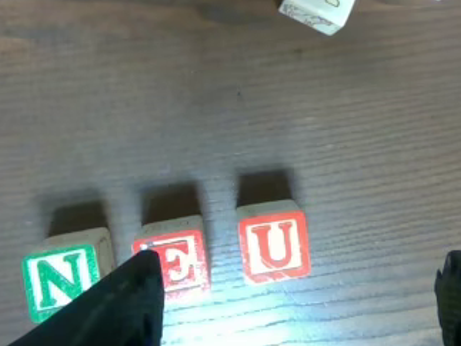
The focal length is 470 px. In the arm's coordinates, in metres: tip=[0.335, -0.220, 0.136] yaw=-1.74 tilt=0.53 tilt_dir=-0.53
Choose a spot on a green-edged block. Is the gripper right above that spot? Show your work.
Green-edged block: pixel (60, 270)
Where the gripper would land: (238, 188)
Gap right in the picture ≈ -0.077 m
Gap up in the picture ≈ -0.029 m
Picture right, in the arm's axes = (cos(yaw), sin(yaw)) = (cos(-1.74), sin(-1.74)) = (-0.168, -0.986)
Picture up, in the arm's axes = (-sin(yaw), cos(yaw)) = (0.986, -0.168)
Move = gap right × picture right + gap up × picture up = -0.077 × (-0.168, -0.986) + (-0.029) × (0.986, -0.168) = (-0.016, 0.081) m
New position = tip + move = (0.335, -0.220) + (-0.016, 0.081) = (0.319, -0.139) m
Length of the move = √((-0.016)² + 0.081²) = 0.083 m
Lined up (within 0.02 m)? 0.083 ≥ 0.02, so no
